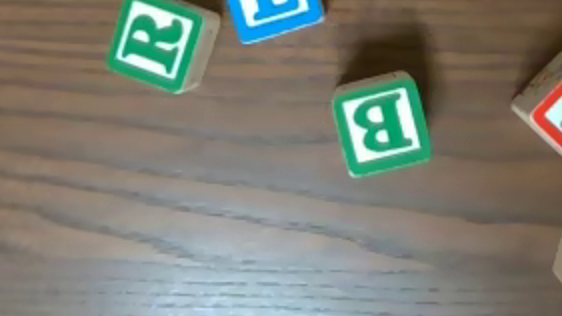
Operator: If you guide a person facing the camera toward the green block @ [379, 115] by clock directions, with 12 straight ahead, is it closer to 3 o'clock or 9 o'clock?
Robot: 9 o'clock
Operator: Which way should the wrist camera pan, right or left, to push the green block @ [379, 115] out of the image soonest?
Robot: Left
